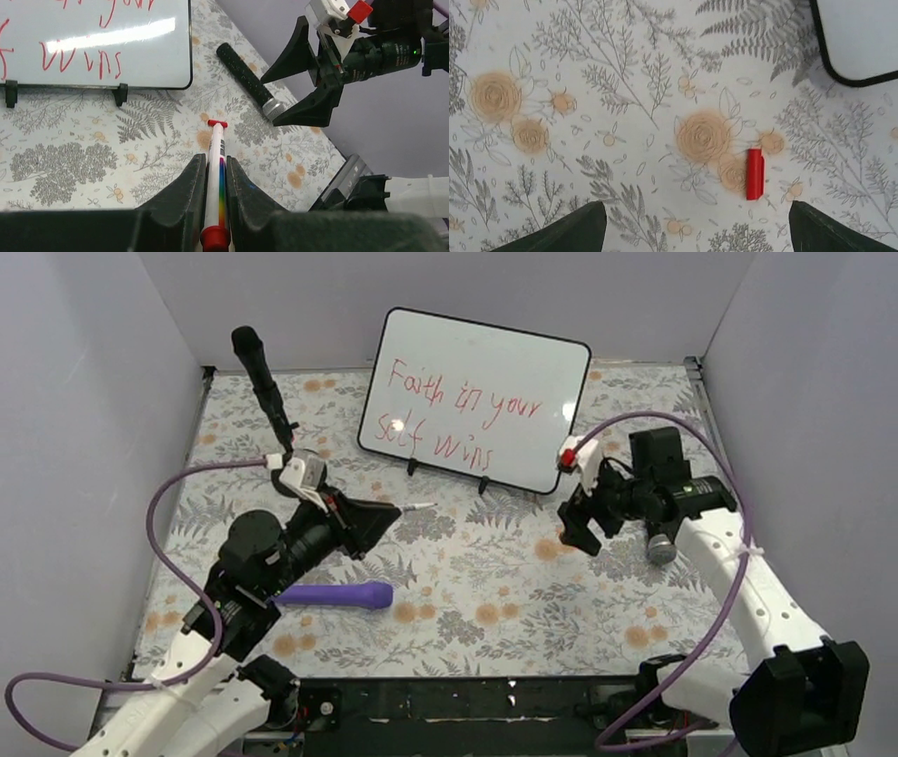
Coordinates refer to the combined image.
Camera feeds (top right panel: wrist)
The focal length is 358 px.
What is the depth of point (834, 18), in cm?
25.2
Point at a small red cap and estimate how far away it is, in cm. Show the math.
Position in the image: (755, 174)
Endpoints: (755, 148), (755, 199)
Apparent span = 199 - 148 = 51 px
Real span ≈ 4.2 cm
Distance = focal length × real span / apparent span = 358 × 4.2 / 51 = 29.5 cm
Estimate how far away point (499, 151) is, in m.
0.289
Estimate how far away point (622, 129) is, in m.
0.291
